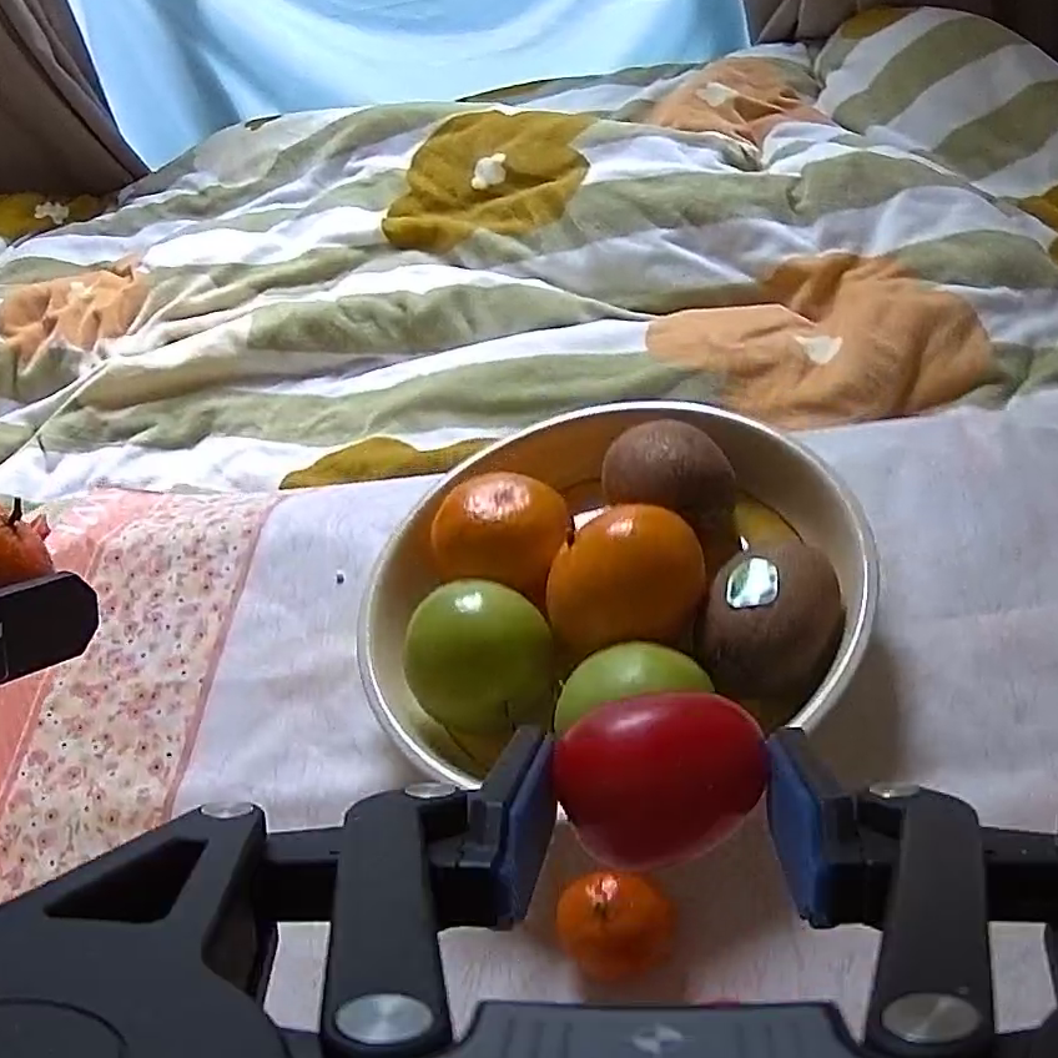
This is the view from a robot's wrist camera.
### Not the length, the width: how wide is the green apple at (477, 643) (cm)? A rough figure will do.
roughly 5 cm

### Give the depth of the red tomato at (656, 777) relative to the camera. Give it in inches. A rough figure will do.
roughly 5 in

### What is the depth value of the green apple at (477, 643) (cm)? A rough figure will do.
roughly 32 cm

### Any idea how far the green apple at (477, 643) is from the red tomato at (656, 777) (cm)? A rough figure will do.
roughly 20 cm

